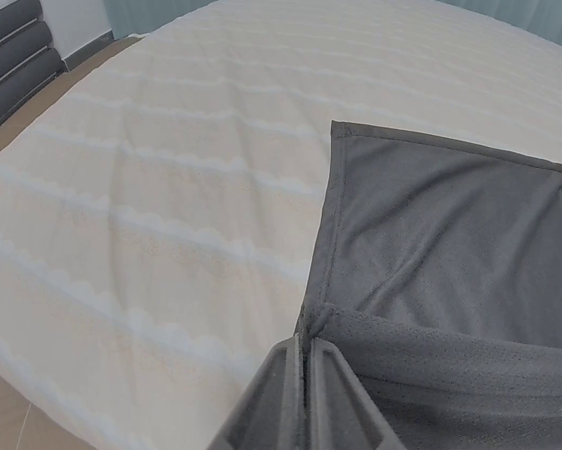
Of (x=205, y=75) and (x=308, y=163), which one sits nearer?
(x=308, y=163)

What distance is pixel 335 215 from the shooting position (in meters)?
0.228

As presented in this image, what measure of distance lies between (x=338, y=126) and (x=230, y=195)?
5.58 inches

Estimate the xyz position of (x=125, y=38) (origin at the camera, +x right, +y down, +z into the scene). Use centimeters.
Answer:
(-116.0, -132.7, 162.5)

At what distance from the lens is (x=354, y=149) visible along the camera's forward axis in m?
0.271

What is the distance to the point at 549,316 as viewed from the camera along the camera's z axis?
163mm

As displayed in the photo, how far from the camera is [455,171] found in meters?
0.254

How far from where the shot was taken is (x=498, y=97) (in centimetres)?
35.9

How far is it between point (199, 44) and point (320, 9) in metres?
0.356

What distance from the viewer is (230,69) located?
379mm

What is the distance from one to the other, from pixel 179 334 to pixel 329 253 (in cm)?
12.2

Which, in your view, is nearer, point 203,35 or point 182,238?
point 182,238

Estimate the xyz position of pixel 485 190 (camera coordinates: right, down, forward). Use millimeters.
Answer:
(210, -33, 242)

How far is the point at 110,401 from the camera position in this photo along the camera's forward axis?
150mm

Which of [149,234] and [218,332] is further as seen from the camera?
[149,234]

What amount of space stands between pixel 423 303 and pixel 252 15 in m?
0.678

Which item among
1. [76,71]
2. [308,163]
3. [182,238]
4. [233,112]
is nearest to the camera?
[182,238]

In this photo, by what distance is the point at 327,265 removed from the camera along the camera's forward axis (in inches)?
8.02

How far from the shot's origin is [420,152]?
0.270 m

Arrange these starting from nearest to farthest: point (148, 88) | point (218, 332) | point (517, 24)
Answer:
point (218, 332) → point (148, 88) → point (517, 24)

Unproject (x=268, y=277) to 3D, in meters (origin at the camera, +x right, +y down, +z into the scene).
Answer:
(-0.009, 0.038, 0.201)

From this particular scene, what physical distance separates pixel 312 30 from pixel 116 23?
6.272 feet

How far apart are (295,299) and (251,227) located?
0.224 feet
